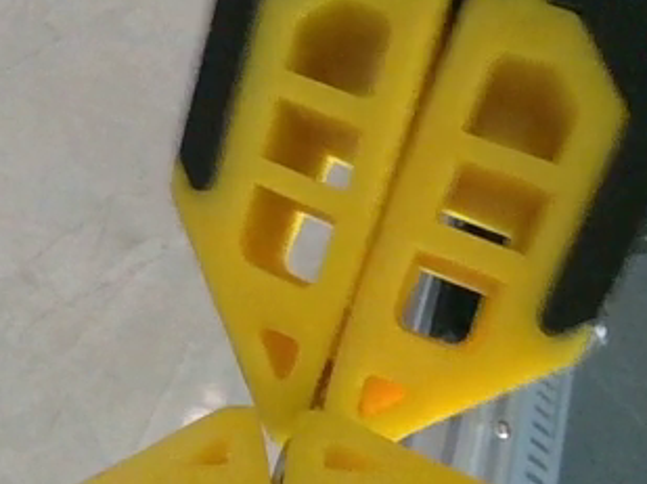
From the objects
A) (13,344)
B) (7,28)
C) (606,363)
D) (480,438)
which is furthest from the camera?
(606,363)

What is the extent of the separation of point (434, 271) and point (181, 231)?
330 mm

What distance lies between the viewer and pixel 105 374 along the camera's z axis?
36.9 cm

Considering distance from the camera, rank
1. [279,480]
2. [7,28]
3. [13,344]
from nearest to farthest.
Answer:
[279,480] → [13,344] → [7,28]

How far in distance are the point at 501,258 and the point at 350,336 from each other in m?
0.020

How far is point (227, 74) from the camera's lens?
0.310 feet

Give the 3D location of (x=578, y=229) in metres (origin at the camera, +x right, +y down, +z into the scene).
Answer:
(0.027, -0.002, 0.088)

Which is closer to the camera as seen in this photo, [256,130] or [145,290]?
[256,130]

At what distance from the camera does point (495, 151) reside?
3.50 inches

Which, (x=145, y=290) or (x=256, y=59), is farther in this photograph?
(x=145, y=290)

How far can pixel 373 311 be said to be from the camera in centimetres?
9.8

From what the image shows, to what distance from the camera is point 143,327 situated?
388 millimetres

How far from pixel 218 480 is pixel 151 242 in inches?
13.25

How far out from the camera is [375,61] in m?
0.097

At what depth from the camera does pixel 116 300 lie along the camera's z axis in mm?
383

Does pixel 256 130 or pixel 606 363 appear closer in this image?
pixel 256 130

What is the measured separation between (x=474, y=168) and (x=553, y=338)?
0.81 inches

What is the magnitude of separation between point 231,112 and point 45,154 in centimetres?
31.3

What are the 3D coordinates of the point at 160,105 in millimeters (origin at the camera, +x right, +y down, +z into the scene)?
(-88, -73, 434)

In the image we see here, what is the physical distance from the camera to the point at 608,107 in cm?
8.4

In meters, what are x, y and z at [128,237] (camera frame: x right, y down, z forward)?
(-0.095, -0.002, 0.397)

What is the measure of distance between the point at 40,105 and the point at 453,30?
33.7 centimetres

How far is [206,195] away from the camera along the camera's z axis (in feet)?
0.324
